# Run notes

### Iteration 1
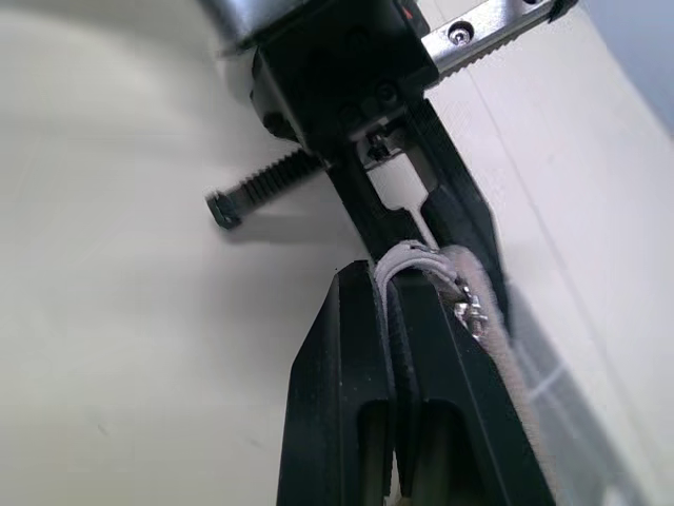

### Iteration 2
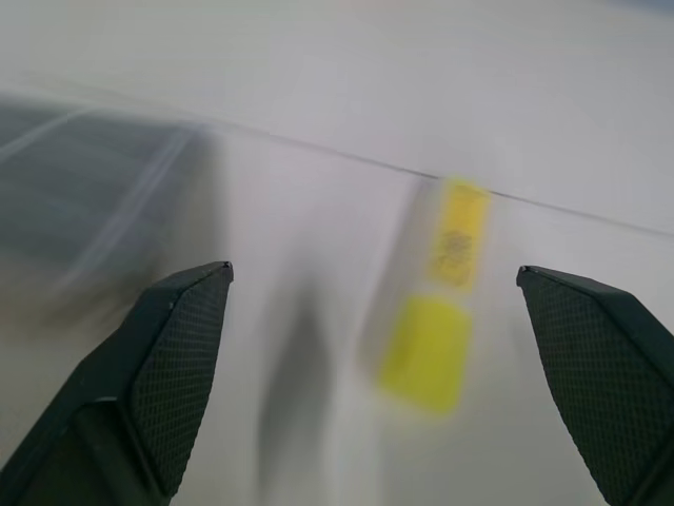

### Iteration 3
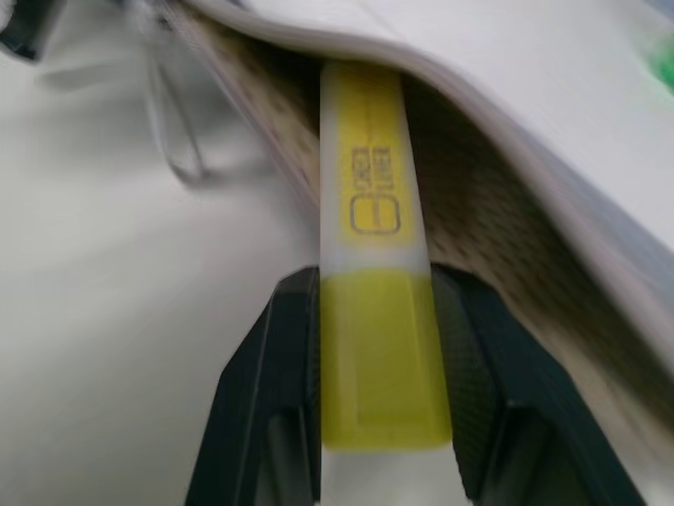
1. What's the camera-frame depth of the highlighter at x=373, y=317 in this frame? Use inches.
Depth: 3.3 in.
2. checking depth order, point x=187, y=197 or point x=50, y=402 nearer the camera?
It's point x=50, y=402.
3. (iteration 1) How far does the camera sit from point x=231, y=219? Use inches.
5.8 in.
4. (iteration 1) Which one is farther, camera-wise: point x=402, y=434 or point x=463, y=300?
Point x=463, y=300, by depth.
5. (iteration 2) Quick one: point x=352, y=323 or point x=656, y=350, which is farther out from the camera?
Point x=352, y=323 lies farther out.
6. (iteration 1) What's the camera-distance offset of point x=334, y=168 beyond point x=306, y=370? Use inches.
Around 2.2 in, I think.
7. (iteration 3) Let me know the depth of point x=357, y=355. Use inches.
Around 3.2 in.
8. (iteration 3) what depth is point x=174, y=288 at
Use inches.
The depth is 5.8 in.
